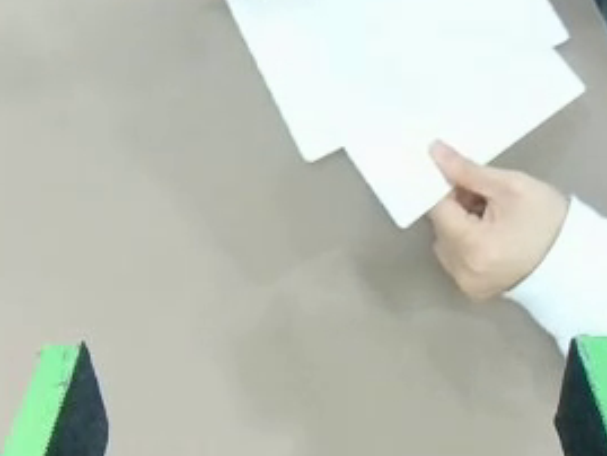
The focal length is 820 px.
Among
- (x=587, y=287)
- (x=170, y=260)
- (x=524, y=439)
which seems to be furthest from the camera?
(x=170, y=260)

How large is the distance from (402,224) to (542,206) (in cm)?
10.7

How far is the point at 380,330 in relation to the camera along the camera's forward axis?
0.528 meters

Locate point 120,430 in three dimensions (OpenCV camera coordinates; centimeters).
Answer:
(-12.3, 13.4, 52.8)

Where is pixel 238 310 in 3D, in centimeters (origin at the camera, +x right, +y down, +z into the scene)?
(-4.3, 5.4, 53.6)

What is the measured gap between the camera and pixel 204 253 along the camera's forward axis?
544 mm

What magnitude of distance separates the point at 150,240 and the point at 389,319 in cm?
16.7

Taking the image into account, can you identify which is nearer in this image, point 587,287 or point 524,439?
point 587,287

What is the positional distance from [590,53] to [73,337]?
411 millimetres

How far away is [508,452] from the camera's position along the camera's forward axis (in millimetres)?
508

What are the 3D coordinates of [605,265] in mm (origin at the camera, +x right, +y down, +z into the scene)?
(173, 23, 450)

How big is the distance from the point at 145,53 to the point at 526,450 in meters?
0.377

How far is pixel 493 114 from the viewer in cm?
54.7

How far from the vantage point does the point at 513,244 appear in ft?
1.499

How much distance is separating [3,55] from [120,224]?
0.163m

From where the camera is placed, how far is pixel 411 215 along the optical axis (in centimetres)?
53.9

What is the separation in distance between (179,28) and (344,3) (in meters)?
0.119

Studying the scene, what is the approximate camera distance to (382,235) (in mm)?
538

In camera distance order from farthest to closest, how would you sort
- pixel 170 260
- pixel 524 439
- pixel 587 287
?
pixel 170 260 → pixel 524 439 → pixel 587 287

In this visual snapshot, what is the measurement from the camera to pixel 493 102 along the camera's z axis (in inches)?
21.57

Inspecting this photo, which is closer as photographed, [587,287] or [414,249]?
[587,287]

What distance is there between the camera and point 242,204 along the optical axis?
1.798 feet
